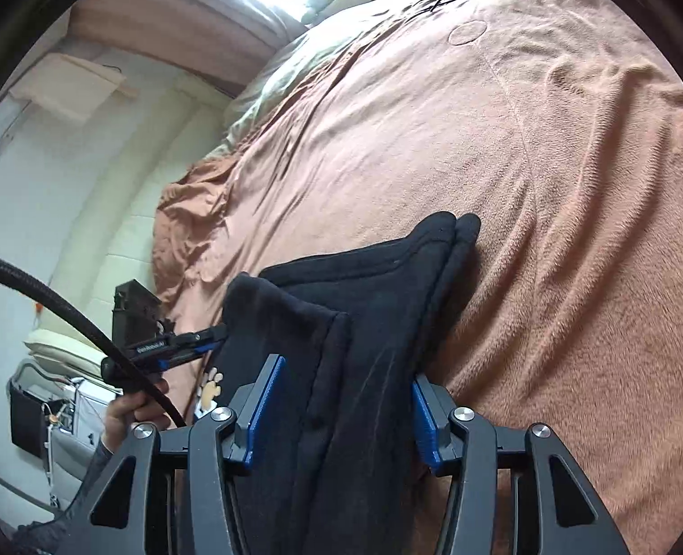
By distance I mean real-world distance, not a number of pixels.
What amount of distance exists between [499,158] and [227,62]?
5.265 ft

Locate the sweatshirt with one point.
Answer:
(368, 292)

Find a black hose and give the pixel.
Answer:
[51, 296]

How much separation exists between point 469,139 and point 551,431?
163 mm

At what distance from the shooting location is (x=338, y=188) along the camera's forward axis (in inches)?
10.00

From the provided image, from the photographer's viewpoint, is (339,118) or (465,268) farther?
(339,118)

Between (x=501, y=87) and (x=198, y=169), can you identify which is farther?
(x=198, y=169)

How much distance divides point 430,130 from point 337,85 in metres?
0.322

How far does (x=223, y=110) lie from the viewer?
1277 millimetres

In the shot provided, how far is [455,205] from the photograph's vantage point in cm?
14.3

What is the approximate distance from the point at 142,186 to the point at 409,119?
4.057 feet

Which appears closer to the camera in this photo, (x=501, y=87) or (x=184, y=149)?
(x=501, y=87)

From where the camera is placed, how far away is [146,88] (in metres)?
1.018

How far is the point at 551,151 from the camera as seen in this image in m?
0.104

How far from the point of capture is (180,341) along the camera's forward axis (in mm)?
256

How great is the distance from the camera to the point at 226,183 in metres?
0.849

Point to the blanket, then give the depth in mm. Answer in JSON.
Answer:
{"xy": [571, 212], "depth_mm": 89}

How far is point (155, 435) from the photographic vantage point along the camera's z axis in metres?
0.063

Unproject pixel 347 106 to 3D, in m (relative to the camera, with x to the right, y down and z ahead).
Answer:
(0.007, -0.227, 0.332)

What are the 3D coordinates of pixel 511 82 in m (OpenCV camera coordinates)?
(0.115, -0.137, 0.136)
